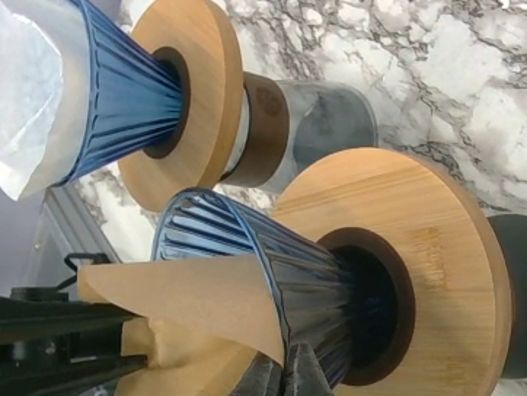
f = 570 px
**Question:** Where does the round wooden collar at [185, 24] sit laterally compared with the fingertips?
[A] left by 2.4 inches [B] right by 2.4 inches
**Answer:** [A] left by 2.4 inches

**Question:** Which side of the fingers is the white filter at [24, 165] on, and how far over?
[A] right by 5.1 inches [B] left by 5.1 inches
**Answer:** [B] left by 5.1 inches

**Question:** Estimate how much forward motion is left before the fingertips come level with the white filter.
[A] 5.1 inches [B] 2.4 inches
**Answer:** [A] 5.1 inches

